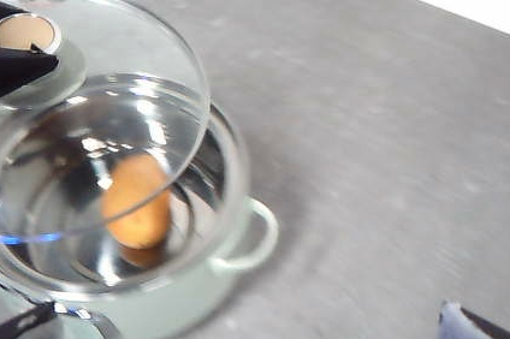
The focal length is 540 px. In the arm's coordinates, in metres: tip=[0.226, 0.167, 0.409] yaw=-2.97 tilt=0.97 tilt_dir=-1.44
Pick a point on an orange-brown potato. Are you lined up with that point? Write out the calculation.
Orange-brown potato: pixel (137, 174)
Spot straight below the gripper: below the image
Gap right in the image ≈ -0.090 m
Gap up in the image ≈ 0.256 m
Image right, in the arm's axes = (cos(yaw), sin(yaw)) = (cos(-2.97), sin(-2.97)) = (-0.985, -0.171)
Image up, in the arm's axes = (-sin(yaw), cos(yaw)) = (0.171, -0.985)
Move = gap right × image right + gap up × image up = -0.090 × (-0.985, -0.171) + 0.256 × (0.171, -0.985) = (0.132, -0.237) m
Goal = tip + move = (0.226, 0.167) + (0.132, -0.237) = (0.358, -0.070) m
Distance to move = √(0.132² + (-0.237)²) = 0.271 m
Lined up (within 0.02 m)? 0.271 ≥ 0.02, so no
